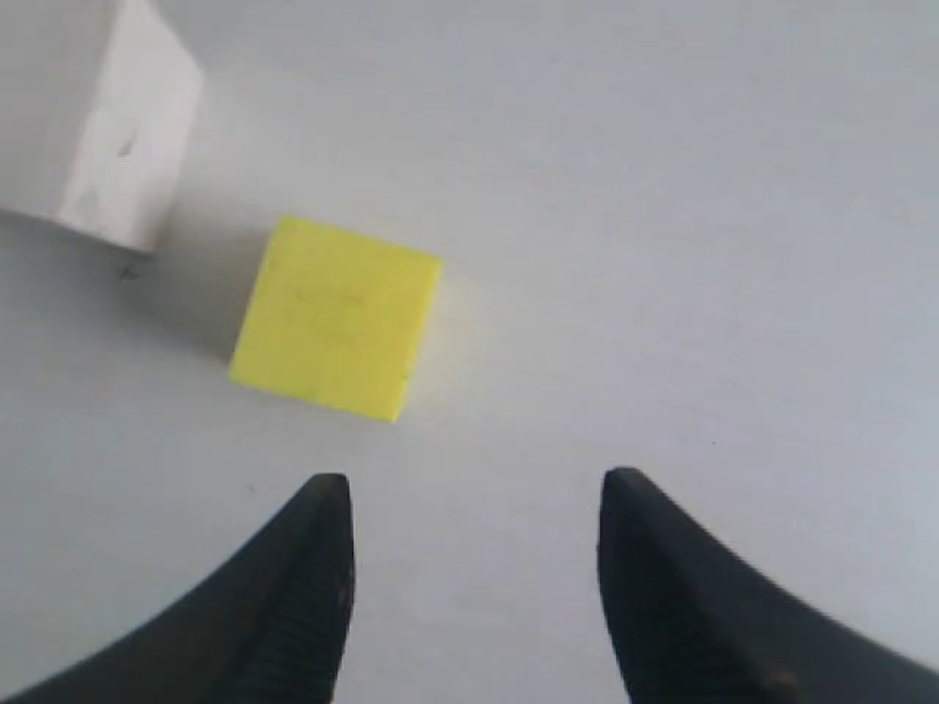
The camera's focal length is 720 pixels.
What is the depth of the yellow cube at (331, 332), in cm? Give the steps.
Real span ~ 6.0 cm
Opposite edges: (312, 400), (359, 235)
Span in the image = sqrt((359 - 312)**2 + (400 - 235)**2) = 172 px
Distance = focal length * real span / span in the image = 720 * 6.0 / 172 = 25.1 cm
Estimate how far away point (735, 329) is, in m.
0.31
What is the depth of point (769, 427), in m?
0.31
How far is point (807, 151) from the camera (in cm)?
31.8
